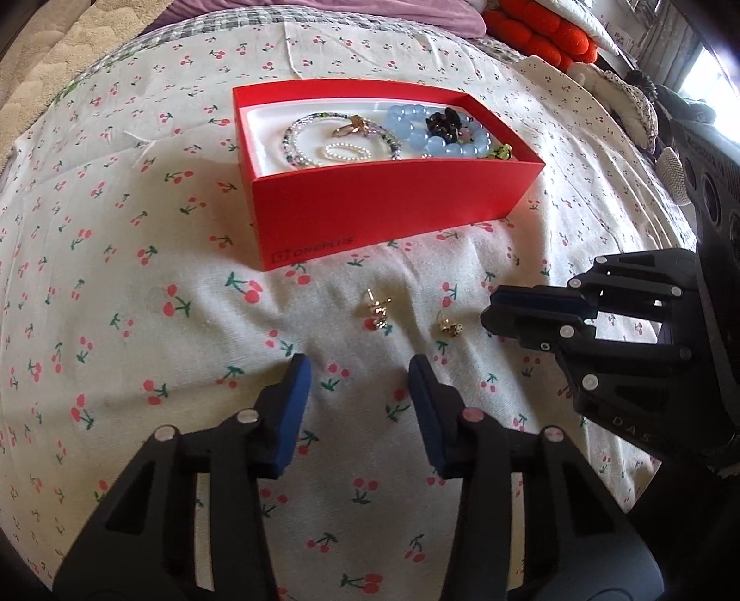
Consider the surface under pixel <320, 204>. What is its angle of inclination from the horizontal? ~84°
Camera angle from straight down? ~27°
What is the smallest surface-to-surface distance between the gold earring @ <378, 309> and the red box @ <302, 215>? ~0.9 inches
